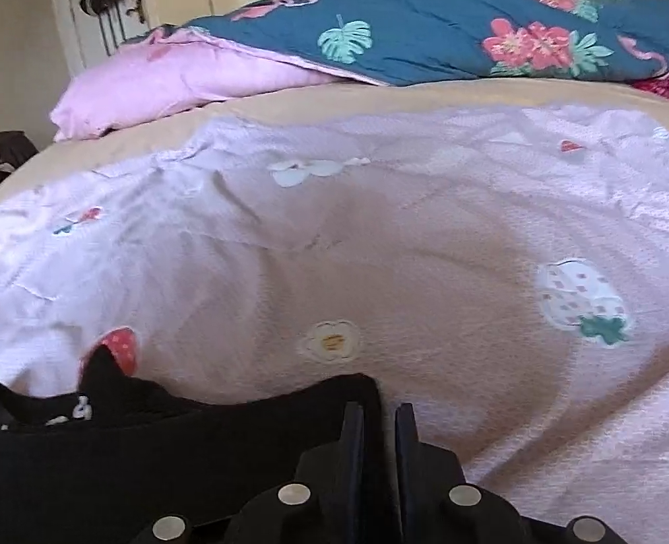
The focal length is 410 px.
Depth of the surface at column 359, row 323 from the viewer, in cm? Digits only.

22.3

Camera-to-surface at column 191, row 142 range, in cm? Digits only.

53.8

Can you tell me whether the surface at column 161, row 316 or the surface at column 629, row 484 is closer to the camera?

surface at column 629, row 484

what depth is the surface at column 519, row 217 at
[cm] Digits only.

27.4

